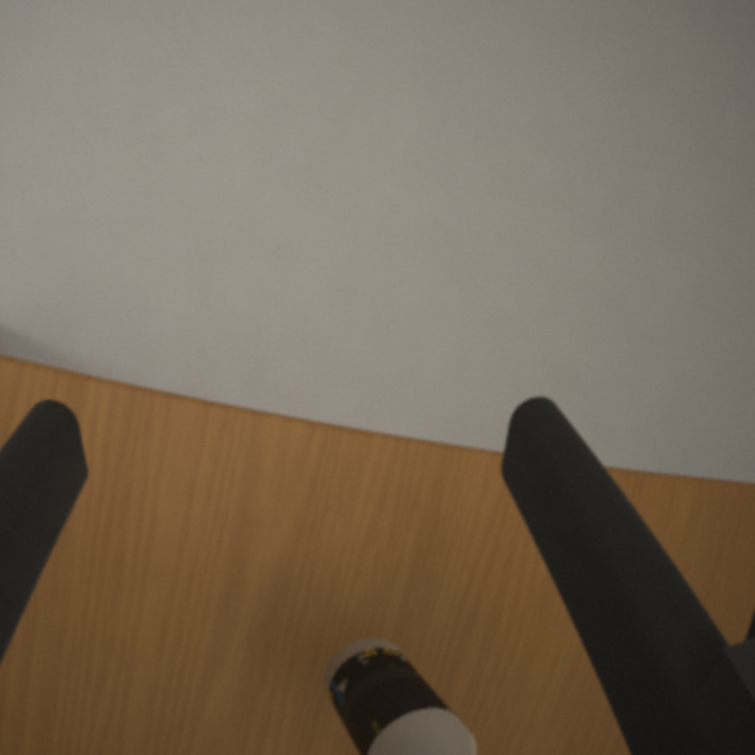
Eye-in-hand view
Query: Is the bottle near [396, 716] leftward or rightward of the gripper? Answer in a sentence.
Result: Pretty sure it's right.
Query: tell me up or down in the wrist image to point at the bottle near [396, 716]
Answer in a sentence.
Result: Move down in the image.
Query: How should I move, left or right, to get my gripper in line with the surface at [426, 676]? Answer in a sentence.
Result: It's right for the surface at [426, 676].
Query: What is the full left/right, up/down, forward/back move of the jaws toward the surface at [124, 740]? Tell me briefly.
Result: Approximately 11.4 cm left, 32.0 cm down and 10.7 cm forward.
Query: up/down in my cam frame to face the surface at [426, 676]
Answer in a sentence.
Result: Go down to aim at the surface at [426, 676].
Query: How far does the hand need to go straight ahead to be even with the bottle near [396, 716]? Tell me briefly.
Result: 8.1 cm more.
